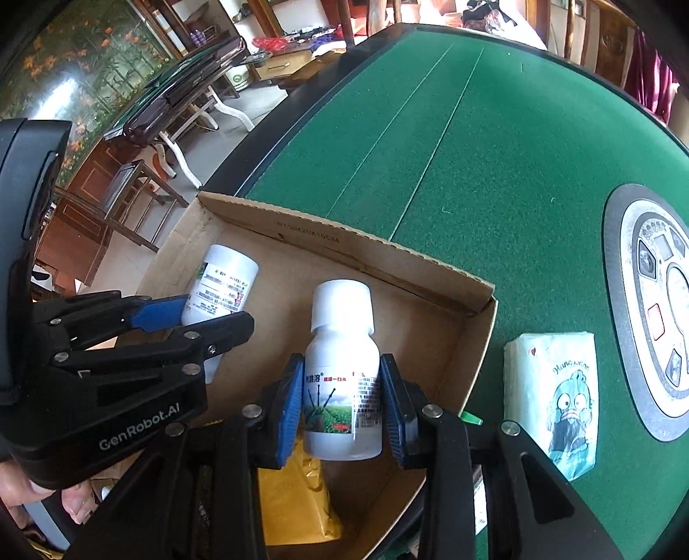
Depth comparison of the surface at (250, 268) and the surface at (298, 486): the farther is the surface at (250, 268).
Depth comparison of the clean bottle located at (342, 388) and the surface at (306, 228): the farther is the surface at (306, 228).
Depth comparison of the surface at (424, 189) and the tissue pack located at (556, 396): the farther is the surface at (424, 189).
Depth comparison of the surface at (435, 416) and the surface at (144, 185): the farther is the surface at (144, 185).
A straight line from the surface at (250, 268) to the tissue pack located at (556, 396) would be 182 mm long.
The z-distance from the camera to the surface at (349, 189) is 190 mm.
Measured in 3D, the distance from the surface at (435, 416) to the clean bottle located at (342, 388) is 40 mm.
